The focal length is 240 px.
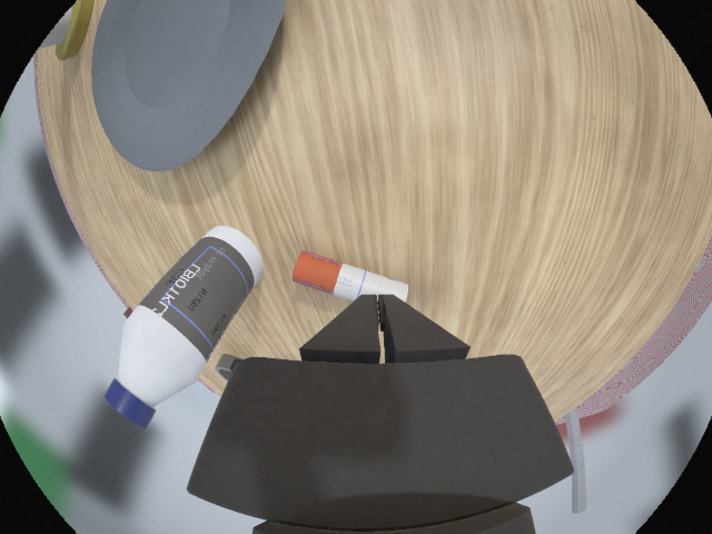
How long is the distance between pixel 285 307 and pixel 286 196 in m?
0.104

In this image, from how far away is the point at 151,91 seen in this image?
8.7 cm

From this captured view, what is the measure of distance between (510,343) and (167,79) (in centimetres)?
32.9

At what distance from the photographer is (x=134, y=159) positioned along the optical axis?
0.108m

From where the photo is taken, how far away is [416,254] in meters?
0.140

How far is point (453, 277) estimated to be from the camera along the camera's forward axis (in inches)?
5.72

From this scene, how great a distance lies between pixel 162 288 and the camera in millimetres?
103

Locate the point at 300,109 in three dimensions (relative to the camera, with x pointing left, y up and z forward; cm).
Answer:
(2.7, 7.7, 9.8)

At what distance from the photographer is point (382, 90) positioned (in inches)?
3.43

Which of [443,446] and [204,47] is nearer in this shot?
[443,446]

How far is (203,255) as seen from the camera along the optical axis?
128 mm

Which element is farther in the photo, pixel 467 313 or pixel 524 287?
pixel 467 313

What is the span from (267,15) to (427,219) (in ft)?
0.429

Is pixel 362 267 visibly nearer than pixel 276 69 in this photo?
No

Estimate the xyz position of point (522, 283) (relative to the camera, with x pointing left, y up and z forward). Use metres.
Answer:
(-0.113, -0.011, 0.136)

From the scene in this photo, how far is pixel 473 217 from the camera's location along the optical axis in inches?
4.62

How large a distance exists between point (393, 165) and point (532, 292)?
0.130m
